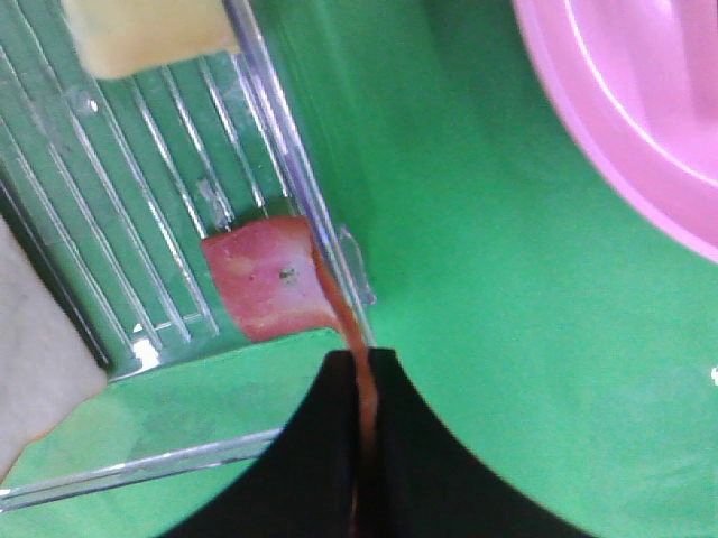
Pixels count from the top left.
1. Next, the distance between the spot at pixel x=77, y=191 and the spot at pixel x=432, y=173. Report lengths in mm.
approx 112 mm
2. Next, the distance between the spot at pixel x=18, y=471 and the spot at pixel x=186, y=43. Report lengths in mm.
approx 151 mm
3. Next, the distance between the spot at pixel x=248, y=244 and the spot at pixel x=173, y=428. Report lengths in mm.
approx 60 mm
